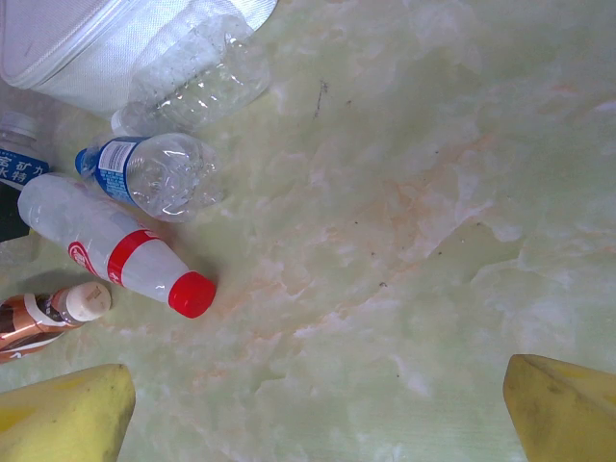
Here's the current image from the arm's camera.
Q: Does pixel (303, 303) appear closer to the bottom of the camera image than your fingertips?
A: No
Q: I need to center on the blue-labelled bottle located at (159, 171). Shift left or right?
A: Left
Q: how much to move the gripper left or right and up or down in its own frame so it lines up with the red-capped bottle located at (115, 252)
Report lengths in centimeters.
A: 14.6 cm left and 5.7 cm down
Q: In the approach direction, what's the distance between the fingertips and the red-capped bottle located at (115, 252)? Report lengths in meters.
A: Around 0.174 m
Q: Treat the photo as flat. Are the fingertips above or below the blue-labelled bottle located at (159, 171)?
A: Below
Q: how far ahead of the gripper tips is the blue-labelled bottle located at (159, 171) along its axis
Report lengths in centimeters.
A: Around 18.0 cm
